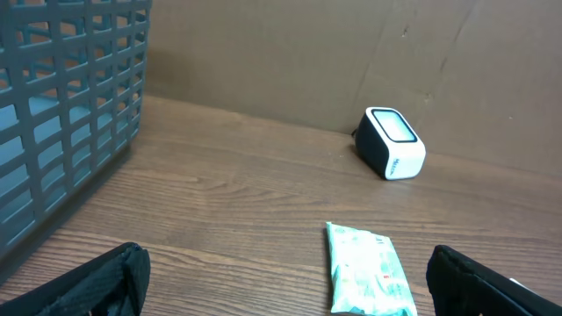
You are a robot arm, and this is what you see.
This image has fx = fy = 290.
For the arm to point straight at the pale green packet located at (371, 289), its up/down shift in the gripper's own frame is 0.151 m down.
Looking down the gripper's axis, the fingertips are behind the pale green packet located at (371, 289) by 0.111 m.
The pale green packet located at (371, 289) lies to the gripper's right.
